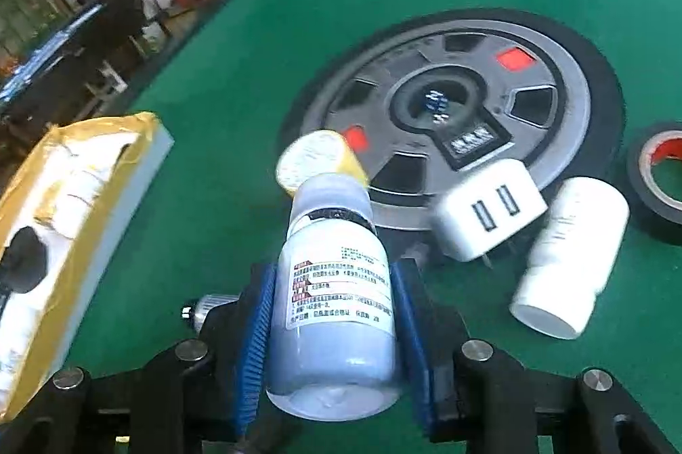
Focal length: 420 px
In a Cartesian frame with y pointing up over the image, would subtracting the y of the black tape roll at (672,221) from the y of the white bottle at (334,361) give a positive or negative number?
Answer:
Negative
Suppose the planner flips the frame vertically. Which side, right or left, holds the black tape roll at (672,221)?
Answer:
Right
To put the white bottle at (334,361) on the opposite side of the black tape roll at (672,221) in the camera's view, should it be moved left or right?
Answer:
Right
